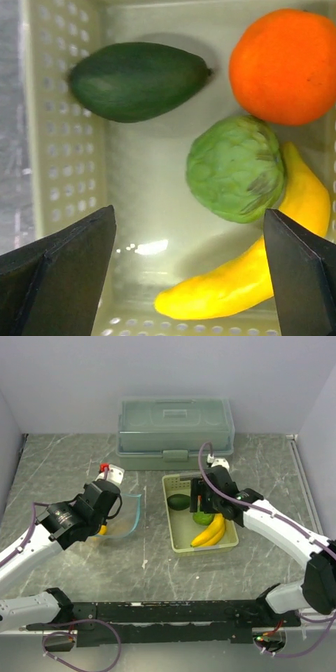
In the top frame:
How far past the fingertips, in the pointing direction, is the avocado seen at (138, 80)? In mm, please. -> Close to 105 mm.
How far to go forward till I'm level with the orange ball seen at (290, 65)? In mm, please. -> Estimated 83 mm.
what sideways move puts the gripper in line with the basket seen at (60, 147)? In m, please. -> It's 0.094 m left.
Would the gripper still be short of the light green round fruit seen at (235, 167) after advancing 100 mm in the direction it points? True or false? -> false
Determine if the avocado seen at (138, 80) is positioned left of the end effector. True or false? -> true
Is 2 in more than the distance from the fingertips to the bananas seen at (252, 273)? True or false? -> false
